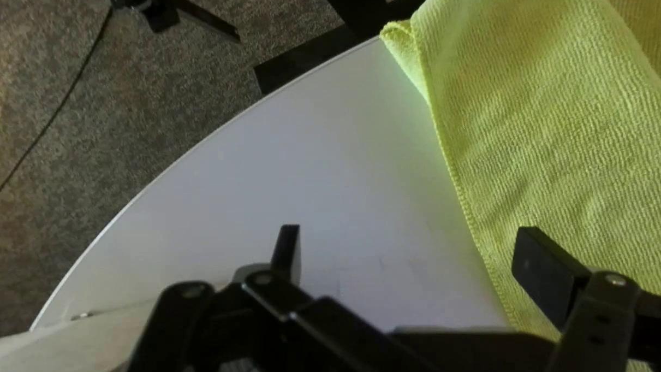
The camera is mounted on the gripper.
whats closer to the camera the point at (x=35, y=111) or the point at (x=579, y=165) The point at (x=579, y=165)
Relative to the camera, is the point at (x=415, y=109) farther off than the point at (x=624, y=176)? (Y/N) Y
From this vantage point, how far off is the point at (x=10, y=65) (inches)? 52.3 inches
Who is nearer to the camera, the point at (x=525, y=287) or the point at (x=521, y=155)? The point at (x=525, y=287)
